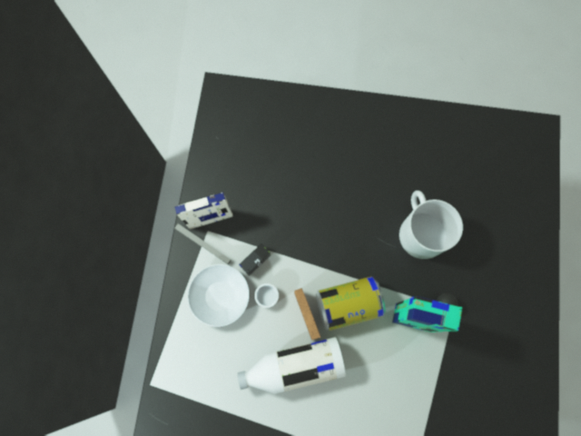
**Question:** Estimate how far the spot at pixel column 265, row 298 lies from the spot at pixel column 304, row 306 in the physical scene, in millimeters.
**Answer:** 94

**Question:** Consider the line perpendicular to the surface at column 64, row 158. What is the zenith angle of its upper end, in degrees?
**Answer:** 90

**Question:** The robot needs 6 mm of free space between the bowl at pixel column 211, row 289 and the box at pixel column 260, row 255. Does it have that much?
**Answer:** Yes.

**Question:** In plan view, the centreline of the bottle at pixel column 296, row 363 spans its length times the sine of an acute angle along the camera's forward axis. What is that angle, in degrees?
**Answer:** 13

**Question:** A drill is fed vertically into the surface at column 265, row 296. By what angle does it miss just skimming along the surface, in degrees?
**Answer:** 90

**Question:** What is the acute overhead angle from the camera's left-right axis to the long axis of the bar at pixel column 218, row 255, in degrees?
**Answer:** 34

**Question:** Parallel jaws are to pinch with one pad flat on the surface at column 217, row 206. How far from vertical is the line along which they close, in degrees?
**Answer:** 89

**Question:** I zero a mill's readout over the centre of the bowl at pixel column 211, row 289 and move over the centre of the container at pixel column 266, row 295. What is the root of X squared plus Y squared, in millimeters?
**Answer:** 89

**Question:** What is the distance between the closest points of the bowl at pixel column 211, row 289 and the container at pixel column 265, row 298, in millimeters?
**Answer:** 12

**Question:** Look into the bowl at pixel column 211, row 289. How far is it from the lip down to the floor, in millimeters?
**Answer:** 27

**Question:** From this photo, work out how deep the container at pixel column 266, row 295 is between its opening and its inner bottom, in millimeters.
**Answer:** 21

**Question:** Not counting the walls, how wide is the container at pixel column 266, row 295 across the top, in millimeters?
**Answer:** 39

